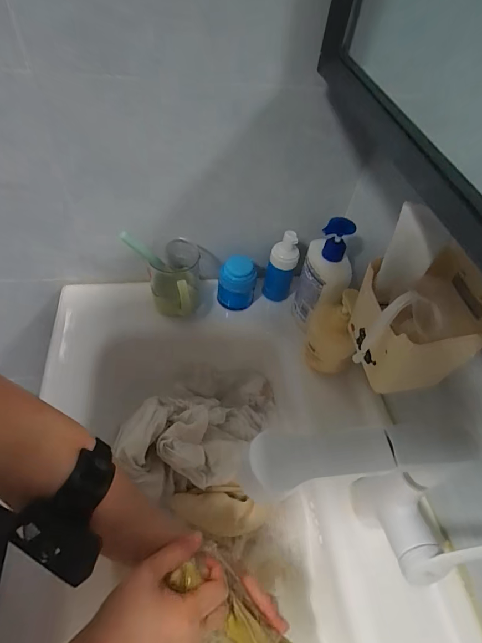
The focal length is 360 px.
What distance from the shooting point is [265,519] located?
1.586ft

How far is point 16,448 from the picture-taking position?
292 mm

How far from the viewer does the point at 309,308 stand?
600 millimetres

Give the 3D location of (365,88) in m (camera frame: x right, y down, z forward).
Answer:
(0.172, -0.322, 0.496)

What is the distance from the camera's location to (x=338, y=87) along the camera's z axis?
48.0cm

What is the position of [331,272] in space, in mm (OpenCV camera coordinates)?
(135, -73, 535)

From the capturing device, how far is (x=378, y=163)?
23.30 inches

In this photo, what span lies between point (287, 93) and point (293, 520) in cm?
57.2

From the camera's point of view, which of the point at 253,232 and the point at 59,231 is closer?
the point at 59,231

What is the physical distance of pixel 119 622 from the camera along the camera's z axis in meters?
0.282

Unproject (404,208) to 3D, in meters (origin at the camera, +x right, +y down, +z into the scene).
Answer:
(0.142, -0.098, 0.312)

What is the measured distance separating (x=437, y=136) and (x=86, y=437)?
26.03 inches

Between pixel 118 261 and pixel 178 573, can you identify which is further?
pixel 118 261

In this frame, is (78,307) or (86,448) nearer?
(86,448)

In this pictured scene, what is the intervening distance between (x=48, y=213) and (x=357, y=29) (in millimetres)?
476

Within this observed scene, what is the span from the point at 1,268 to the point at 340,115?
589mm

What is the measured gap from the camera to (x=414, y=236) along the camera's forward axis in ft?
1.090

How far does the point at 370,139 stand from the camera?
0.564m

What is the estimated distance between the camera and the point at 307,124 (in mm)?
528

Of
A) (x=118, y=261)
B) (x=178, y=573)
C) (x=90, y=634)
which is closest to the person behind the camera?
(x=90, y=634)

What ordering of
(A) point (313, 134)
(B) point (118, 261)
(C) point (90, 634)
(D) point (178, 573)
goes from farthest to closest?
(B) point (118, 261)
(A) point (313, 134)
(D) point (178, 573)
(C) point (90, 634)

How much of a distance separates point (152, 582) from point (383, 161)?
637 millimetres

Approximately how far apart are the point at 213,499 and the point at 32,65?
556mm
